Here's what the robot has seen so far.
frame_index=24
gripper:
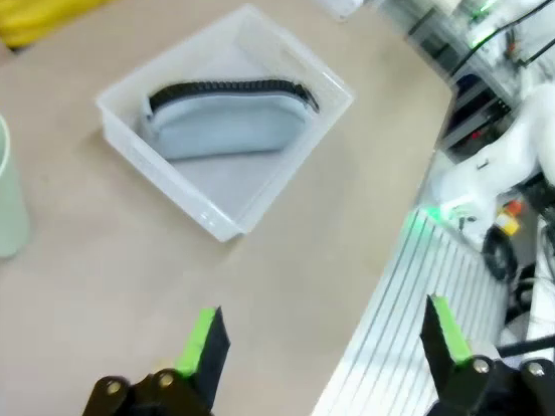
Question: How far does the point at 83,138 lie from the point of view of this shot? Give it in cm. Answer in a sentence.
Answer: It's 39.5 cm away.

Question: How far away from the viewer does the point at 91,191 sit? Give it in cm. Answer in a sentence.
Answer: That's 37.9 cm.

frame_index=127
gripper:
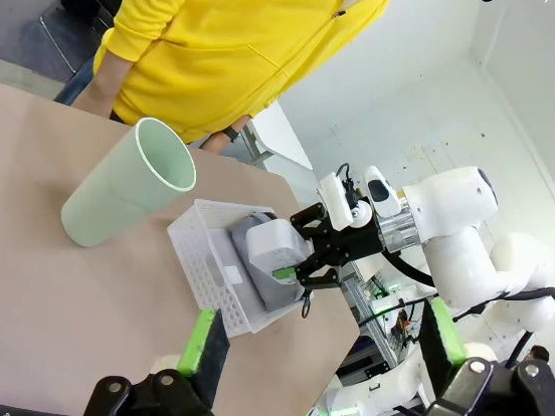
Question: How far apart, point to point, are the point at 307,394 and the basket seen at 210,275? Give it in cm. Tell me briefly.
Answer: About 34.9 cm apart.

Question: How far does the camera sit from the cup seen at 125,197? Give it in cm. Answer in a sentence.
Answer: It's roughly 34.5 cm from the lens.

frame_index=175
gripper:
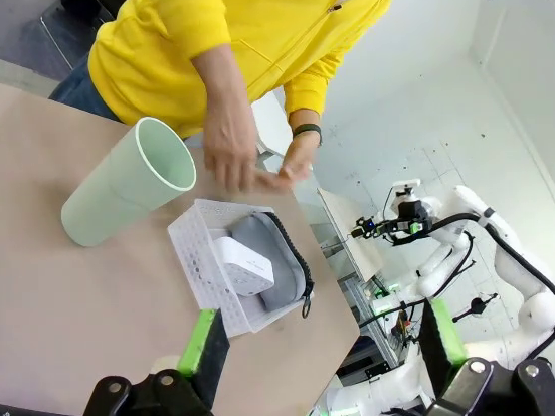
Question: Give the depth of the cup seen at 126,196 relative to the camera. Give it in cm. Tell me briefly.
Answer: About 34.4 cm.

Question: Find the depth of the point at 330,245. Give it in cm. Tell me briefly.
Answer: Close to 239.8 cm.

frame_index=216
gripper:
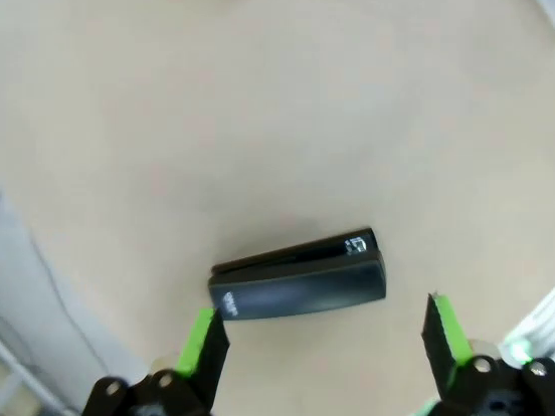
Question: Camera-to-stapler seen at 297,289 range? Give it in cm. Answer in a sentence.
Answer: The depth is 21.8 cm.

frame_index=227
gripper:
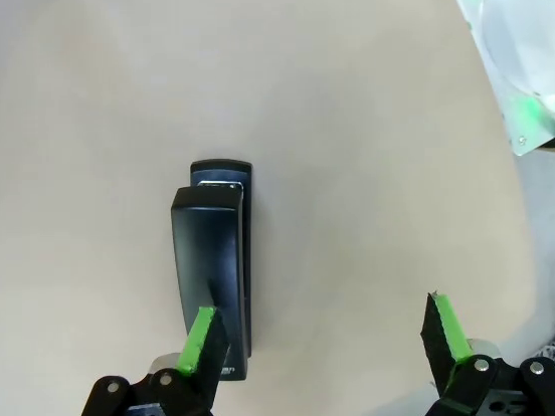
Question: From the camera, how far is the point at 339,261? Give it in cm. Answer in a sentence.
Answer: I'd estimate 21.9 cm.

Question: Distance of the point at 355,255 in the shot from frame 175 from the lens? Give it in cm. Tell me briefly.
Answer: Maybe 196.5 cm.

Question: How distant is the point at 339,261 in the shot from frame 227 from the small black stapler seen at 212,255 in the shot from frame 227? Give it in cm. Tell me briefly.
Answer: Roughly 9.5 cm.

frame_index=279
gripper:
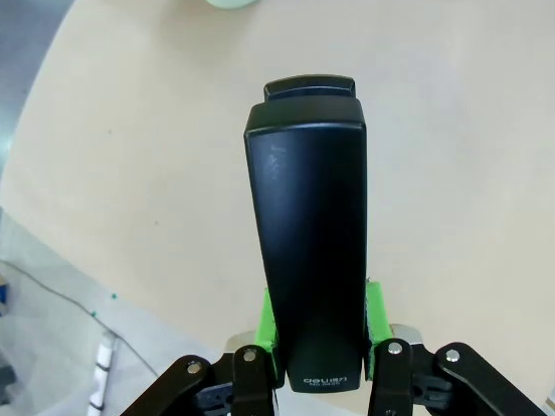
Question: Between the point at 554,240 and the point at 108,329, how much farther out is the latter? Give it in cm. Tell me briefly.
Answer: About 109.1 cm.

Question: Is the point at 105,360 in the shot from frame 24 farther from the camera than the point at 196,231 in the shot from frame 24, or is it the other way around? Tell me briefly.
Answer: Farther: the point at 196,231 in the shot from frame 24

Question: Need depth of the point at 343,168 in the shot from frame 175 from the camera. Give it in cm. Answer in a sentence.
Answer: The camera is 356.2 cm from the point at 343,168 in the shot from frame 175.

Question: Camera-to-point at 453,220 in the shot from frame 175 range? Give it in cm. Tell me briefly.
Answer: Close to 93.4 cm.

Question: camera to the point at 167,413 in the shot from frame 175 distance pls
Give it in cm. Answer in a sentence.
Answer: Its depth is about 8.2 cm.

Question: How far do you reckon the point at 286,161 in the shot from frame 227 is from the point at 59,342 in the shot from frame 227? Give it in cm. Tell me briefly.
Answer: Close to 20.9 cm.

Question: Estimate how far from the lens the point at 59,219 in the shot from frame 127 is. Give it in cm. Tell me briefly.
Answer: 38.4 cm.

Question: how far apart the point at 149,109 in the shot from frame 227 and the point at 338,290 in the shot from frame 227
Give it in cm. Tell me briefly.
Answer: Estimated: 15.7 cm.

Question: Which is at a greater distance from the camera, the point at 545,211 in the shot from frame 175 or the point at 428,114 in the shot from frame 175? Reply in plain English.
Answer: The point at 428,114 in the shot from frame 175, I'd say.

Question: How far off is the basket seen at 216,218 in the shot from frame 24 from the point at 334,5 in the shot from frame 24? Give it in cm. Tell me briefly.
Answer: Around 59.4 cm, point to point.

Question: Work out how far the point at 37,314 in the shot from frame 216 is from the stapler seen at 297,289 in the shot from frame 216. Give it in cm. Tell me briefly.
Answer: Just about 145.0 cm.

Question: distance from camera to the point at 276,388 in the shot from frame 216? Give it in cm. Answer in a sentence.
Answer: That's 29.4 cm.

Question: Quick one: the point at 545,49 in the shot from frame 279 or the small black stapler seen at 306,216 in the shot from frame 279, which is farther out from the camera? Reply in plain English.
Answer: The point at 545,49 in the shot from frame 279, I'd say.

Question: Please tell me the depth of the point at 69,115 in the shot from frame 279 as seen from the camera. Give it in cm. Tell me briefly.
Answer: Looks like 32.4 cm.

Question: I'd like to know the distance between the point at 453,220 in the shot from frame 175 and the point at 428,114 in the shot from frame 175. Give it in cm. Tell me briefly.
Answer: 259.2 cm

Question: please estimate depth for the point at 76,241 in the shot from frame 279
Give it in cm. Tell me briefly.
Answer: About 32.0 cm.

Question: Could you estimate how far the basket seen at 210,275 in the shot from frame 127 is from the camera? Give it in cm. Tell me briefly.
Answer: Around 51.6 cm.

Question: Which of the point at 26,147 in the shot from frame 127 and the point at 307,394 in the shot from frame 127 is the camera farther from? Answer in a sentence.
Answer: It would be the point at 307,394 in the shot from frame 127.

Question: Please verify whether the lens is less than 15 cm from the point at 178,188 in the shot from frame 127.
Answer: no

